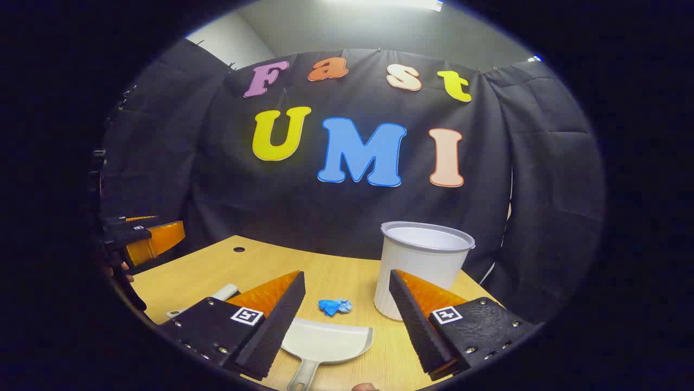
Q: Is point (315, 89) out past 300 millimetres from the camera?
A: Yes.
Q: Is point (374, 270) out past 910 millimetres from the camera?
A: No.
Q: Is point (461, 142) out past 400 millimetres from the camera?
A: Yes.
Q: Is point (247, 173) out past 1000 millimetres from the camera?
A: No.
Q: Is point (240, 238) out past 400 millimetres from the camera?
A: Yes.
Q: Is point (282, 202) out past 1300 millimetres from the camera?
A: No.
